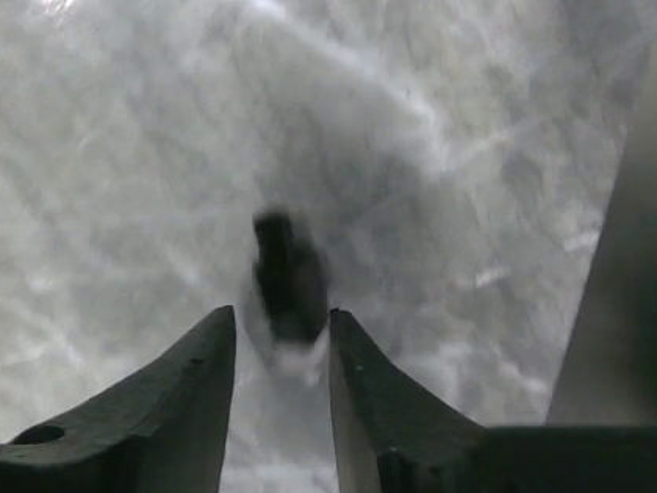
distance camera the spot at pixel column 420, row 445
0.071m
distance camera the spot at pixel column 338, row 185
0.148m
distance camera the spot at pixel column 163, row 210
0.147m
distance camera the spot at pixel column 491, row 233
0.158m
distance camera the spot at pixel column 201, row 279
0.157m
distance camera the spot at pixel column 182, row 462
0.084m
